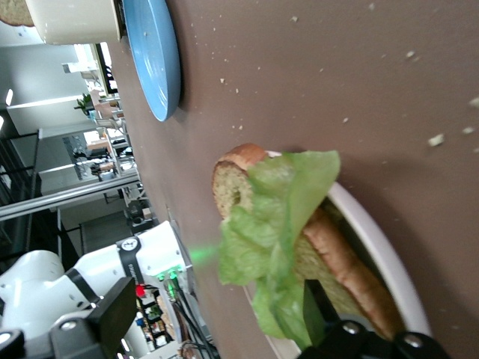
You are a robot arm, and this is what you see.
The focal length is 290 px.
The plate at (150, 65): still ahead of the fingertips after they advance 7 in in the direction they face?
yes
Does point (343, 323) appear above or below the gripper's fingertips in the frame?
below
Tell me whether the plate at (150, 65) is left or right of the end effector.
left
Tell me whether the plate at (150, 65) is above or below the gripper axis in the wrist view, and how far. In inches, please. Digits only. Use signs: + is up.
8.1
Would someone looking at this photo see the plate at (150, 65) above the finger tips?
yes
